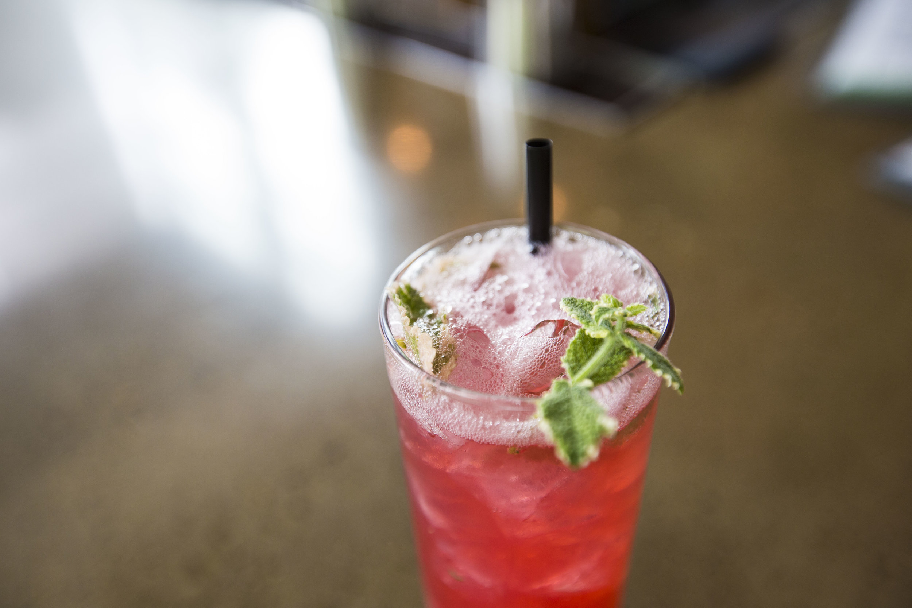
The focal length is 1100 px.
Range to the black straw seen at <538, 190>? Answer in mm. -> 316 millimeters.
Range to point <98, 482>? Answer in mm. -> 435 millimeters.
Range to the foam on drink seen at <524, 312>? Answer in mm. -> 321 millimeters.
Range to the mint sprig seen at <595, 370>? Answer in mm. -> 281 millimeters.
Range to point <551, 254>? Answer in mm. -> 334 millimeters.
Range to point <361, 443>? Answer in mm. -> 448 millimeters.
